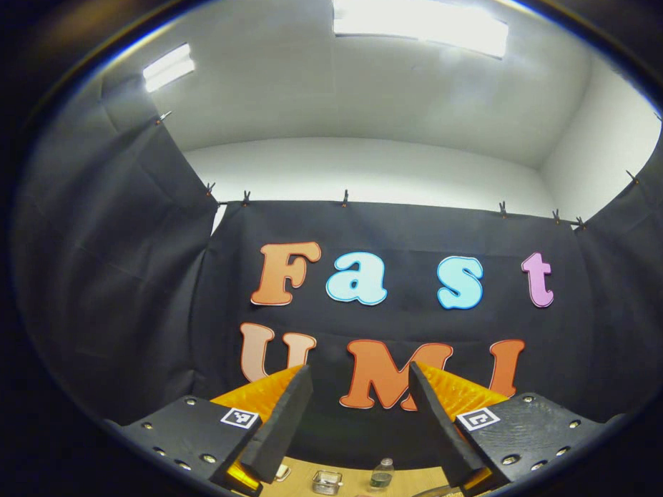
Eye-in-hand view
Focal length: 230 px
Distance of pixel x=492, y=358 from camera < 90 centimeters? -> yes
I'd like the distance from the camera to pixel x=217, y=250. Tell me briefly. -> 80.7 centimeters.
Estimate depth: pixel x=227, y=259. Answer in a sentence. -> I'd estimate 78.3 centimeters.
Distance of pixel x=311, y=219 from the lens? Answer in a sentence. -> It's 81.6 centimeters away.
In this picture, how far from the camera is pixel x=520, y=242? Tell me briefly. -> 67.4 centimeters, roughly.
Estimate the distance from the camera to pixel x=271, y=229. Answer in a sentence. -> It's 81.3 centimeters away.
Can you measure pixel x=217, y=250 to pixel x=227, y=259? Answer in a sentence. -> My estimate is 7.3 centimeters.
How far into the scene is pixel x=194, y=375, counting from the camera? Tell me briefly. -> Estimated at 59.0 centimeters.
